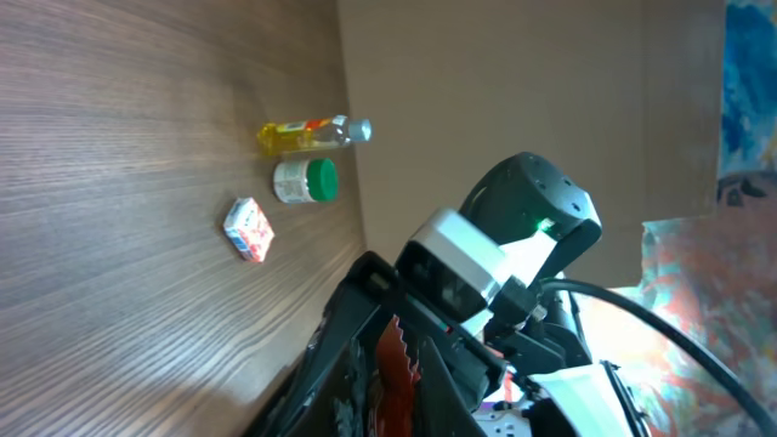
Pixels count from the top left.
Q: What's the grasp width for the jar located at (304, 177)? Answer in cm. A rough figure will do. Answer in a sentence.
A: It measures about 6 cm.
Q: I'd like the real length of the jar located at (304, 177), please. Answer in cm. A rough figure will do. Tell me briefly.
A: Estimated 10 cm.
